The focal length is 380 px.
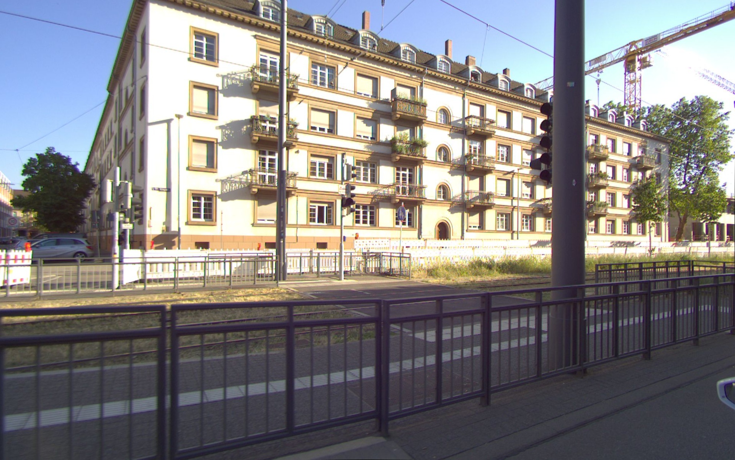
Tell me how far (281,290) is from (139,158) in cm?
1888

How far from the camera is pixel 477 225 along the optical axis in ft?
115

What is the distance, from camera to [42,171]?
4413 centimetres

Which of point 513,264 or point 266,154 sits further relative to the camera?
point 266,154

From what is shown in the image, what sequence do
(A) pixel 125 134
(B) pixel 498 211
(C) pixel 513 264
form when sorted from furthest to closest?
(B) pixel 498 211 > (A) pixel 125 134 > (C) pixel 513 264

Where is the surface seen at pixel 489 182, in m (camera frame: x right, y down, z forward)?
(11.15, -4.54, 35.39)

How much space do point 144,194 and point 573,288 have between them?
23373 mm

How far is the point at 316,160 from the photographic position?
27.0m

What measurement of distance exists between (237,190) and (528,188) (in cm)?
2872

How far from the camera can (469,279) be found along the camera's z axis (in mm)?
13868

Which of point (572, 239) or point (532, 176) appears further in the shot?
point (532, 176)

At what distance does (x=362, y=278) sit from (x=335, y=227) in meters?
14.5

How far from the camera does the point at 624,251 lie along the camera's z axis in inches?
1056

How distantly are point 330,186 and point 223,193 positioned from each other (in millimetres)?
7355

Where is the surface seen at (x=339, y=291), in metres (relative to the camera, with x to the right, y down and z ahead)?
(-0.85, 1.54, 10.35)

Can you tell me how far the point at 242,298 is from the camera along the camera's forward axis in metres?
9.27

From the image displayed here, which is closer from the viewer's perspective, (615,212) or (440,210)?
(440,210)

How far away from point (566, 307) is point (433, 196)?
93.5 ft

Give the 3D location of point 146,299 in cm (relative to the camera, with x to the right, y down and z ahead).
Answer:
(-520, 150, 876)

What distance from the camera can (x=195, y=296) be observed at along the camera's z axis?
928cm

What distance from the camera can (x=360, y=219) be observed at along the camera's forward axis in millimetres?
28819

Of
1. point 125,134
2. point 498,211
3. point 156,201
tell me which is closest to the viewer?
point 156,201

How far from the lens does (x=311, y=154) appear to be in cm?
2677
